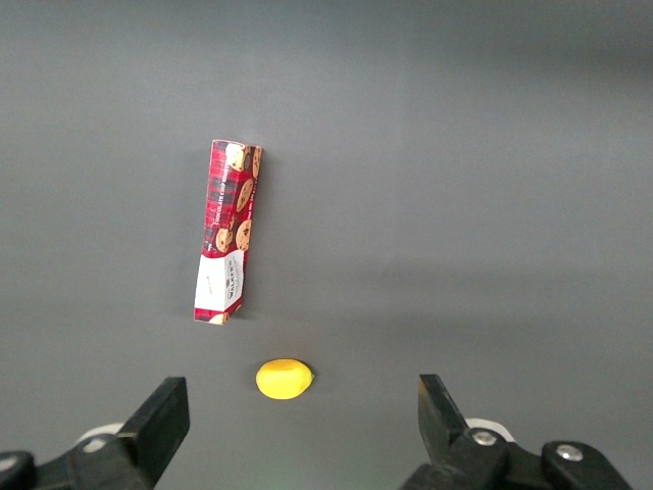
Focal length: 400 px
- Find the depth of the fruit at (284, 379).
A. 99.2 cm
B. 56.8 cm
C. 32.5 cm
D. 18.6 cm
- B.
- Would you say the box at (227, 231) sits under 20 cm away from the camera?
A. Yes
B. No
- B.
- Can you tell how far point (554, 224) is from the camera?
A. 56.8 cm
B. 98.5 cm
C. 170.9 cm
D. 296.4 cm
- A.
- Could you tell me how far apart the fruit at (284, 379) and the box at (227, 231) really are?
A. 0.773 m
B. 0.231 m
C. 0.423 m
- B.
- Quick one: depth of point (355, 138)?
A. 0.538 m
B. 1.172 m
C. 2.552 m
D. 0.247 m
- A.
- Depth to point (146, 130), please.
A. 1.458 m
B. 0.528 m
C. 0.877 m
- B.
